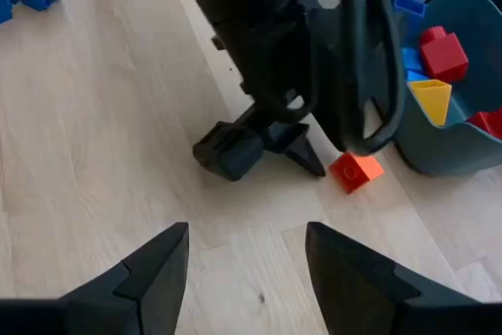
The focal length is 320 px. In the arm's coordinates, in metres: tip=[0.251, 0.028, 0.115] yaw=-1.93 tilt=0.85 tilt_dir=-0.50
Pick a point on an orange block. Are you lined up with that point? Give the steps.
Orange block: at (354, 168)
Going straight down, the gripper lands at: (204, 290)
Error right in the picture ≈ 0.129 m
Error up in the picture ≈ 0.101 m
Picture right, in the arm's axes = (cos(yaw), sin(yaw)) = (cos(-1.93), sin(-1.93)) = (-0.352, -0.936)
Picture up, in the arm's axes = (-sin(yaw), cos(yaw)) = (0.936, -0.352)
Move = error right · picture right + error up · picture up = 0.129 · (-0.352, -0.936) + 0.101 · (0.936, -0.352) = (0.049, -0.156) m
New position = tip + move = (0.251, 0.028) + (0.049, -0.156) = (0.300, -0.128) m
Distance to move = √(0.049² + (-0.156)²) = 0.164 m
Lined up (within 0.02 m)? 0.164 ≥ 0.02, so no
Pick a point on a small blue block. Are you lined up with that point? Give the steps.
Small blue block: at (410, 54)
Going straight down, the gripper lands at: (204, 290)
Error right in the picture ≈ 0.221 m
Error up in the picture ≈ 0.246 m
Picture right, in the arm's axes = (cos(yaw), sin(yaw)) = (cos(-1.93), sin(-1.93)) = (-0.352, -0.936)
Picture up, in the arm's axes = (-sin(yaw), cos(yaw)) = (0.936, -0.352)
Move = error right · picture right + error up · picture up = 0.221 · (-0.352, -0.936) + 0.246 · (0.936, -0.352) = (0.152, -0.293) m
New position = tip + move = (0.251, 0.028) + (0.152, -0.293) = (0.403, -0.265) m
Distance to move = √(0.152² + (-0.293)²) = 0.330 m
Lined up (within 0.02 m)? 0.330 ≥ 0.02, so no
